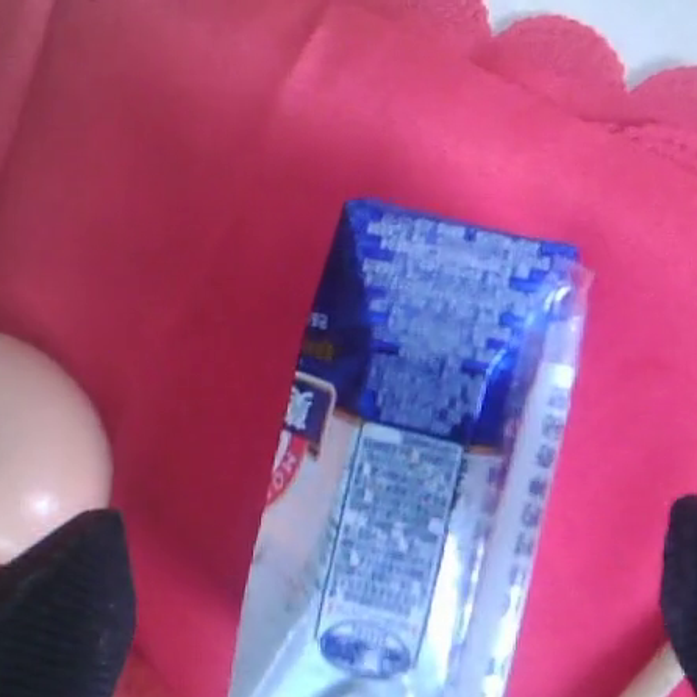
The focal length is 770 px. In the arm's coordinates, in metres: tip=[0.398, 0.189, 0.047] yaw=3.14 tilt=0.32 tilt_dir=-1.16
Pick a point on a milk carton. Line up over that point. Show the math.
Milk carton: pixel (421, 471)
Spot straight below the gripper: (403, 538)
Error right in the picture: about 0.003 m
Error up in the picture: about 0.012 m
Picture right, in the arm's axes = (cos(yaw), sin(yaw)) = (cos(3.14), sin(3.14)) = (-1.000, 0.002)
Picture up, in the arm's axes = (-sin(yaw), cos(yaw)) = (-0.002, -1.000)
Move = error right * picture right + error up * picture up = 0.003 * (-1.000, 0.002) + 0.012 * (-0.002, -1.000) = (-0.003, -0.012) m
Goal = tip + move = (0.398, 0.189) + (-0.003, -0.012) = (0.395, 0.177) m
Length of the move = sqrt((-0.003)^2 + (-0.012)^2) = 0.012 m
Lined up before the move (within 0.02 m)? 0.012 < 0.02, so yes
